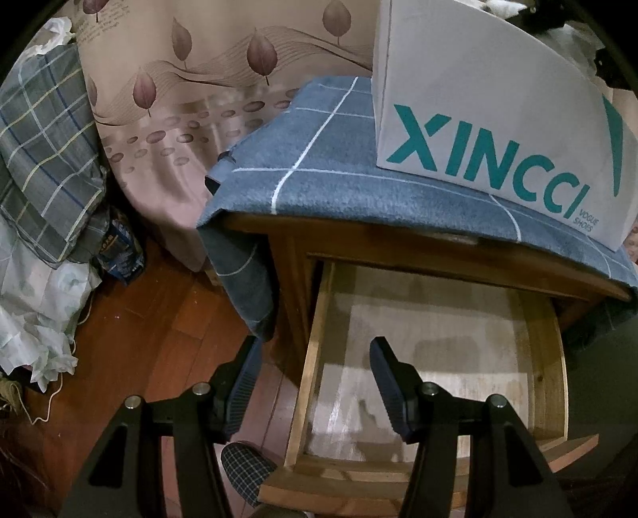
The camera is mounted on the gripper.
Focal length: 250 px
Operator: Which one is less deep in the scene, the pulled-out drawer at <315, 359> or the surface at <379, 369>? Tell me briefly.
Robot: The surface at <379, 369> is nearer.
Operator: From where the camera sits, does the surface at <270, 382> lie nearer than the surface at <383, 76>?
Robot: No
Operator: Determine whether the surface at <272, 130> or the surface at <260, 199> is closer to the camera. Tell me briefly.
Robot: the surface at <260, 199>
